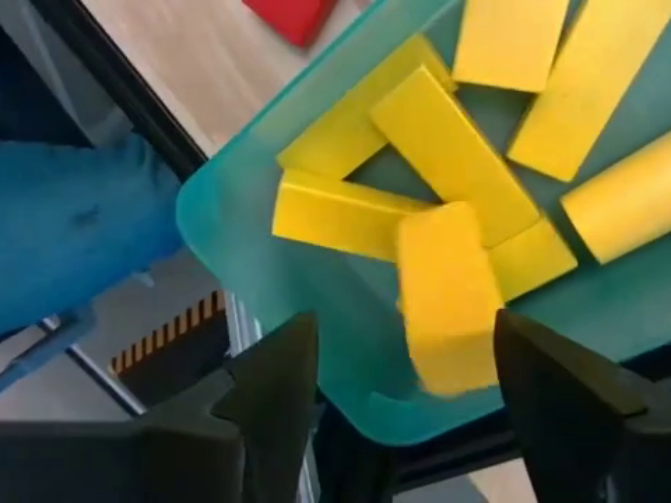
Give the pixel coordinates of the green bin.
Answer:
(242, 210)

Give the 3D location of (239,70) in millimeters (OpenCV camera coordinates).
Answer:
(-42, -79, 200)

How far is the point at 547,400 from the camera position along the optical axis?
7.6cm

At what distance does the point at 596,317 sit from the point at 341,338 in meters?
0.107

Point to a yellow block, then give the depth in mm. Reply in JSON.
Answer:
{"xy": [445, 302], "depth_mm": 135}

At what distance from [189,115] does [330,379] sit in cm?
13.9

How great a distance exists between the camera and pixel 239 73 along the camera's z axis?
0.201 meters

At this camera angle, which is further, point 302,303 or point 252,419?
point 302,303

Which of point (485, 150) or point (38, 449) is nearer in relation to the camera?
point (38, 449)

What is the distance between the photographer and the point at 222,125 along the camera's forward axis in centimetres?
21.5

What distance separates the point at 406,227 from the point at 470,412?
0.267 ft

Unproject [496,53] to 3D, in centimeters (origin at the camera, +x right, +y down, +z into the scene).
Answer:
(5.1, -6.3, 14.0)

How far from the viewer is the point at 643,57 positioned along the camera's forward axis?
0.450 feet

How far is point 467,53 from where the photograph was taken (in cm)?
14.2

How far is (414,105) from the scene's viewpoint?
0.506ft

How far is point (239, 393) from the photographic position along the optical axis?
67mm

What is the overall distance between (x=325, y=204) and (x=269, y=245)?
0.111 feet

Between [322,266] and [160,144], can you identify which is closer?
[322,266]

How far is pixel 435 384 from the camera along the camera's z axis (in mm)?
131
